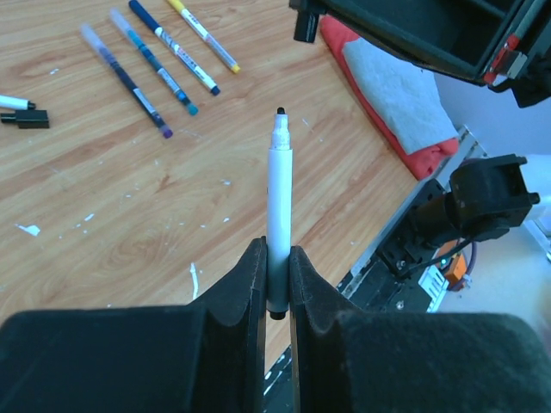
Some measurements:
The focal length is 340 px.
<question>Does point [223, 22] or point [248, 225] sit farther from the camera?</question>
<answer>point [223, 22]</answer>
<question>Does point [516, 328] or point [225, 46] sit farther from the camera?</question>
<answer>point [225, 46]</answer>
<question>Does point [253, 276] or point [441, 65] sit farther from the camera?</question>
<answer>point [441, 65]</answer>
<question>Could you estimate how far point [366, 342] is from the camera, in centimeters?</question>
<answer>3.2 centimetres</answer>
<question>I'm wondering how far point [248, 225] is from point [366, 342]. (in centimeters)</question>
<answer>33.1 centimetres</answer>
